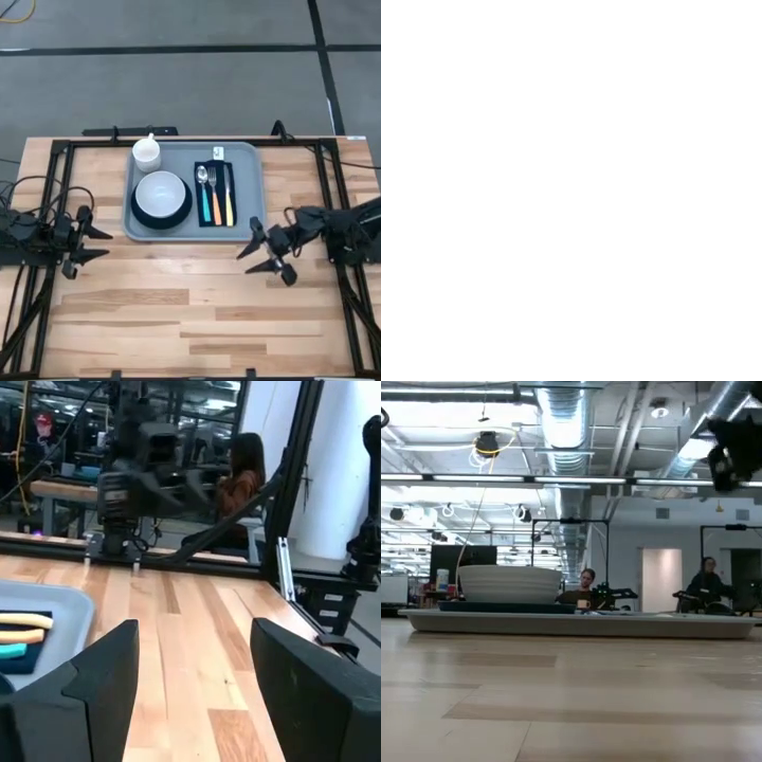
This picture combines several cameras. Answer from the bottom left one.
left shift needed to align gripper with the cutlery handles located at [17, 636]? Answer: yep
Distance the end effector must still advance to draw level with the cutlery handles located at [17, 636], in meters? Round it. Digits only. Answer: 0.26
